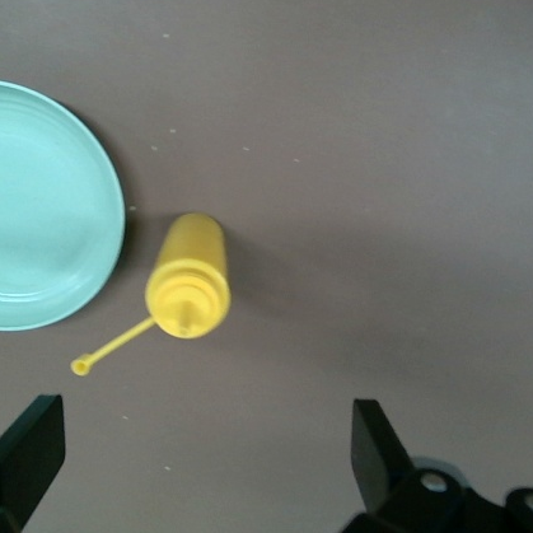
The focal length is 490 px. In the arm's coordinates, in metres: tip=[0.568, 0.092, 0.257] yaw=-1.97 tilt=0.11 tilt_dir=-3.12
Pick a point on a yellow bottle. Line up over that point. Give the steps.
Yellow bottle: pixel (186, 288)
Going straight down, the gripper lands at: (214, 292)
Error right in the image ~ -0.016 m
Error up in the image ~ 0.004 m
Image right, in the arm's axes = (cos(yaw), sin(yaw)) = (cos(-1.97), sin(-1.97)) = (-0.389, -0.921)
Image up, in the arm's axes = (-sin(yaw), cos(yaw)) = (0.921, -0.389)
Move = error right * image right + error up * image up = -0.016 * (-0.389, -0.921) + 0.004 * (0.921, -0.389) = (0.010, 0.013) m
New position = tip + move = (0.568, 0.092) + (0.010, 0.013) = (0.578, 0.105) m
Length of the move = sqrt(0.010**2 + 0.013**2) = 0.016 m
Lined up already (within 0.02 m)? 0.016 < 0.02, so yes
